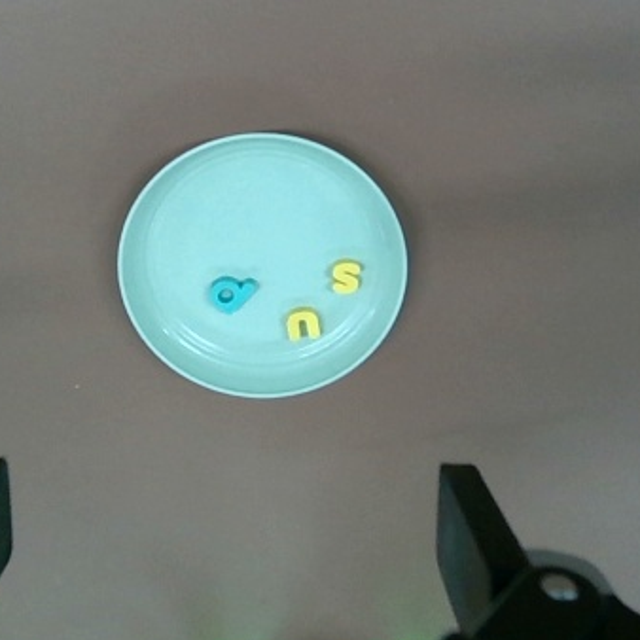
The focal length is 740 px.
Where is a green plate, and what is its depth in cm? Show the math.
Location: (258, 220)
Edges: (118, 266), (408, 266)
Span in pixels = 408 - 118 = 290 px
Real span: about 19.9 cm
Distance = focal length * real span / span in pixels = 740 * 19.9 / 290 = 50.8 cm
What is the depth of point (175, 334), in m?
0.535
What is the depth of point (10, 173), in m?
0.505
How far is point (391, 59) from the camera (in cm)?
47.8
